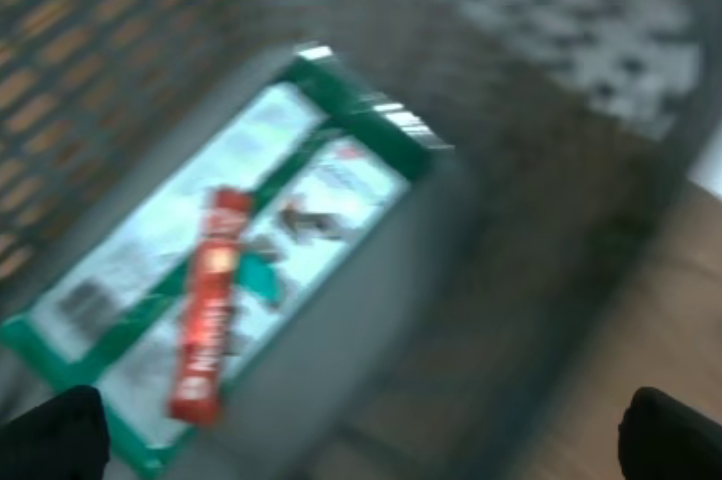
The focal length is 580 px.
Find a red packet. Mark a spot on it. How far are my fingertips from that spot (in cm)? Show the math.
Where the fingertips would meet: pixel (353, 419), depth ≈ 9.5 cm
Red packet: pixel (194, 403), depth ≈ 36.7 cm
Ahead = object depth - fingertip depth = 36.7 - 9.5 = 27.2 cm
Right of the fingertips ≈ -10.3 cm
Down from the fingertips ≈ 8.7 cm
Total distance = √(ahead² + right² + down²) = √(27.2² + (-10.3)² + 8.7²) = 30.4 cm
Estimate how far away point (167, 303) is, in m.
0.395
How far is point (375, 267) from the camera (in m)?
0.422
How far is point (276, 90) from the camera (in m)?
0.462
